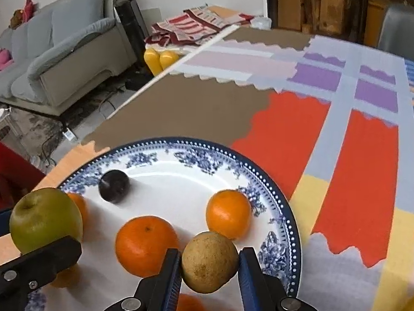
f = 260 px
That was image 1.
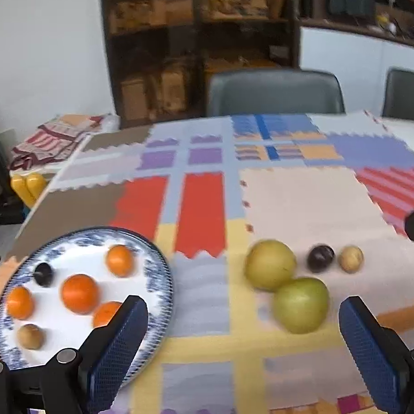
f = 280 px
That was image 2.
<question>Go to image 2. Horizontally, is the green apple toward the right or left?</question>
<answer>right</answer>
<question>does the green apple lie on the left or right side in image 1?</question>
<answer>left</answer>
